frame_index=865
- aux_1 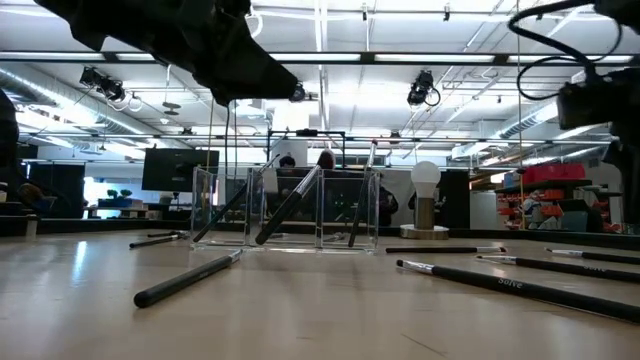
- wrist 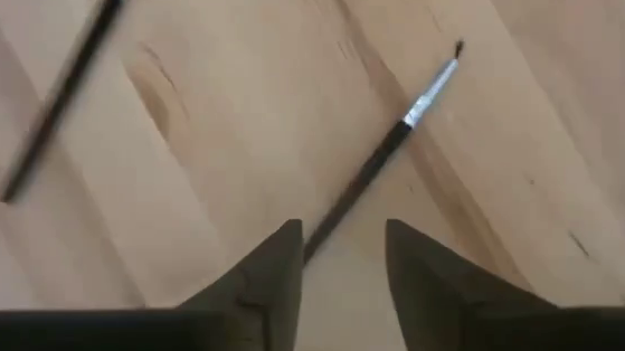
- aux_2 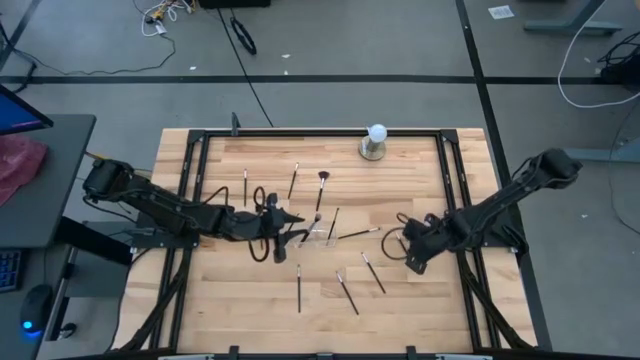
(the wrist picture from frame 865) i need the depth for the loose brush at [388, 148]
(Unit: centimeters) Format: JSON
{"result_cm": 14.3}

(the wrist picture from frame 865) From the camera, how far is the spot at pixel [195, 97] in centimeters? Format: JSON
{"result_cm": 15.1}

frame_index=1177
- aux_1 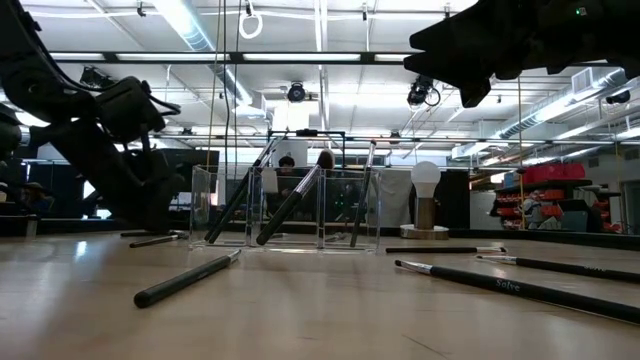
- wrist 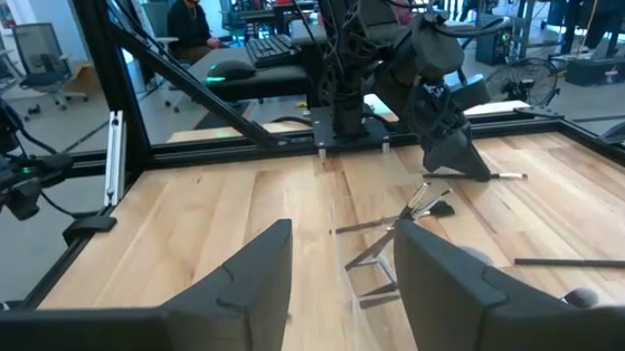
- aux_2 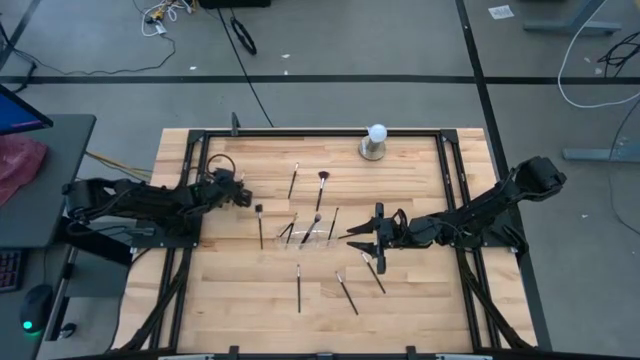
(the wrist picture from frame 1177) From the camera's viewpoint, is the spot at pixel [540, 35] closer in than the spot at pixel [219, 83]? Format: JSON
{"result": false}

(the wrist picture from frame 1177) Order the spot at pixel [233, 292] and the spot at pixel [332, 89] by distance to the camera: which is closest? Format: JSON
{"result": "spot at pixel [233, 292]"}

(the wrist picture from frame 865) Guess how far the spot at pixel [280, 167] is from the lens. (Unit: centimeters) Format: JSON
{"result_cm": 14.9}

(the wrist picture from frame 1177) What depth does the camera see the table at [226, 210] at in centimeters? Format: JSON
{"result_cm": 48.2}

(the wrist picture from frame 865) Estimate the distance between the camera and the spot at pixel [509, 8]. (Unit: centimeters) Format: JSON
{"result_cm": 13.5}

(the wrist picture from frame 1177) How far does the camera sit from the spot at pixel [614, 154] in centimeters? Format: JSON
{"result_cm": 52.0}

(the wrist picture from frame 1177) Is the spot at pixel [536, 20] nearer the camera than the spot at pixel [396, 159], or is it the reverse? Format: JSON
{"result": "spot at pixel [396, 159]"}

